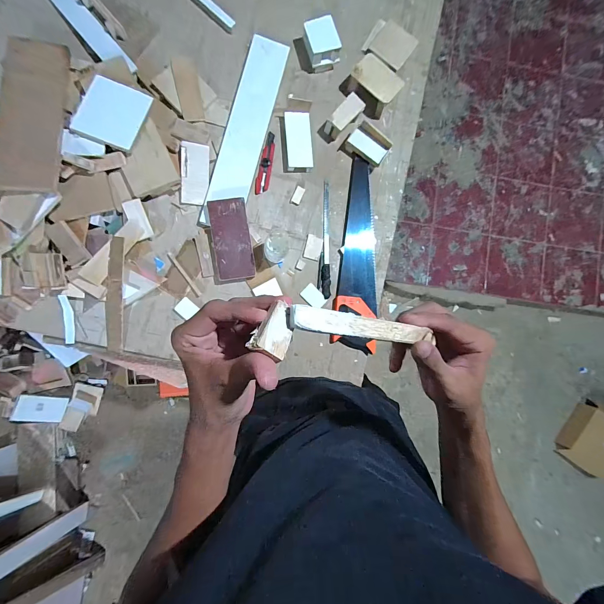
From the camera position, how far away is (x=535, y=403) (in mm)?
1510

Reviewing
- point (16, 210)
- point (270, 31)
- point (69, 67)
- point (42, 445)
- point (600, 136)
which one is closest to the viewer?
point (16, 210)

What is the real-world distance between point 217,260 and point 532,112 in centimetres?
173.6

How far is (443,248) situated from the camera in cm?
139.1

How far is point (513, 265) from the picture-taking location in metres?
1.391

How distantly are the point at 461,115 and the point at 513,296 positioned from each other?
924 mm

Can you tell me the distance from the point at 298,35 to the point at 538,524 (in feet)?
7.693

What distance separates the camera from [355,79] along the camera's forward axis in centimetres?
73.2

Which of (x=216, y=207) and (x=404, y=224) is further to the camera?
(x=404, y=224)

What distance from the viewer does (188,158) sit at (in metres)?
0.691

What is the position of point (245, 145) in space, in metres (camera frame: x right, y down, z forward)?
(-0.146, -0.401, 0.732)

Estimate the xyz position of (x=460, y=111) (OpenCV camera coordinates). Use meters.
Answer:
(0.769, -0.922, 1.385)

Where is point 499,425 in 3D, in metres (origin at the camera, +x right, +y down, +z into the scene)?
(1.031, 0.644, 1.488)

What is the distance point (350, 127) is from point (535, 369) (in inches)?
62.25

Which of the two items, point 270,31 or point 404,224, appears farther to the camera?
point 404,224

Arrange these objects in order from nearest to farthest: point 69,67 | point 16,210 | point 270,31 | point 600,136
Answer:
1. point 16,210
2. point 69,67
3. point 270,31
4. point 600,136

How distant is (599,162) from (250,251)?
6.138 feet

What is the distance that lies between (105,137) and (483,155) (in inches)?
62.50

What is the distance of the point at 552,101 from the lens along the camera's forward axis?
139.5 cm

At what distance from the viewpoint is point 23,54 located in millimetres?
590

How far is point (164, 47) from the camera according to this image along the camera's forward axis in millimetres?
702

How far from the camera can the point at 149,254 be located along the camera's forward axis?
70.4cm
